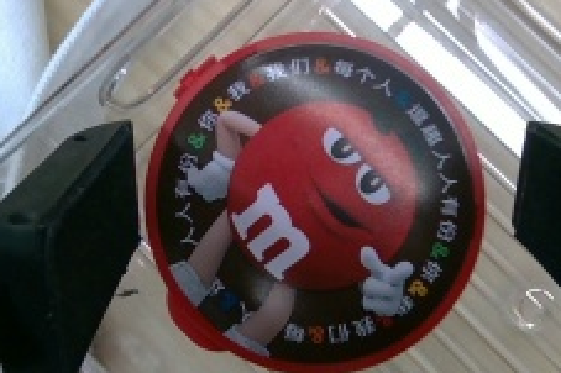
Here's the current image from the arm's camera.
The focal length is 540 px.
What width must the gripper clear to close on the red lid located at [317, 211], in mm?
approx. 53 millimetres

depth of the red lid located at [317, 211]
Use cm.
approx. 8.4 centimetres

